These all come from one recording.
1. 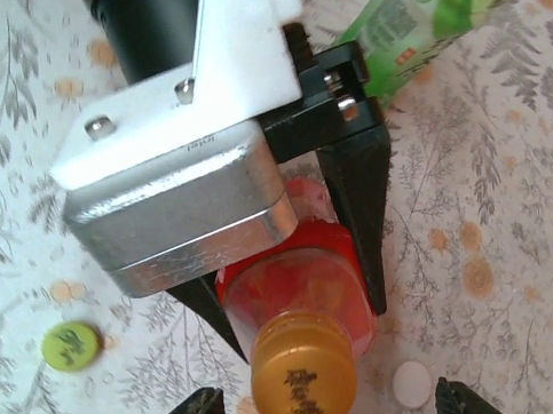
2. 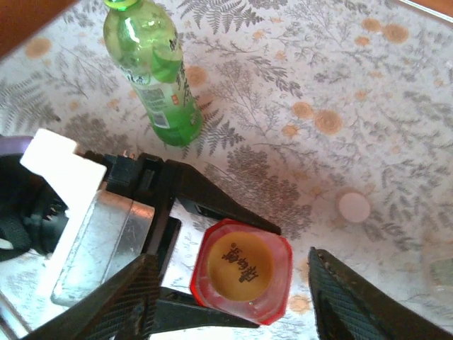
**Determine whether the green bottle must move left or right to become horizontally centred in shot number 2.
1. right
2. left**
1. right

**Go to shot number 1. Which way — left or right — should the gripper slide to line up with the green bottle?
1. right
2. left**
1. right

